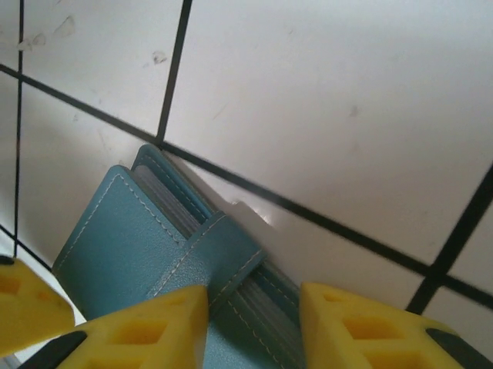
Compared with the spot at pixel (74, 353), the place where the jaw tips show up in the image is higher.
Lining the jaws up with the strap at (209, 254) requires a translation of 0.5 in to the left and 0.4 in up.
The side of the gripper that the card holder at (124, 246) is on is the left.
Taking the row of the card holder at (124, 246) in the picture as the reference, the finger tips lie below it.
